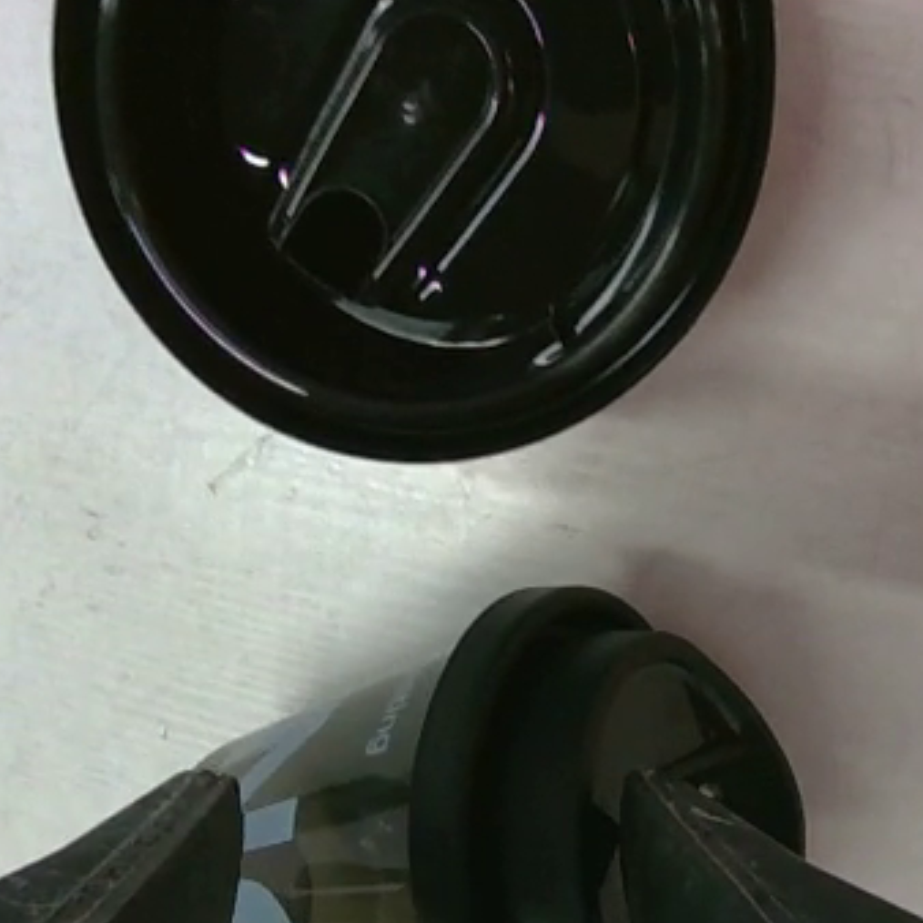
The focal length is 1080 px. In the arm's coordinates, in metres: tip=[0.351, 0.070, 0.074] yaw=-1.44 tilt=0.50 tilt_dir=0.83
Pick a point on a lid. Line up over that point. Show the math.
Lid: pixel (416, 203)
Spot straight below the gripper: (421, 734)
Gap right in the image ≈ -0.011 m
Gap up in the image ≈ 0.068 m
Image right, in the arm's axes = (cos(yaw), sin(yaw)) = (cos(-1.44), sin(-1.44)) = (0.130, -0.991)
Image up, in the arm's axes = (-sin(yaw), cos(yaw)) = (0.991, 0.130)
Move = gap right * image right + gap up * image up = -0.011 * (0.130, -0.991) + 0.068 * (0.991, 0.130) = (0.066, 0.020) m
Goal = tip + move = (0.351, 0.070) + (0.066, 0.020) = (0.417, 0.090) m
Distance to move = sqrt(0.066^2 + 0.020^2) = 0.069 m
Lined up before moving (within 0.02 m)? 0.069 >= 0.02, so no
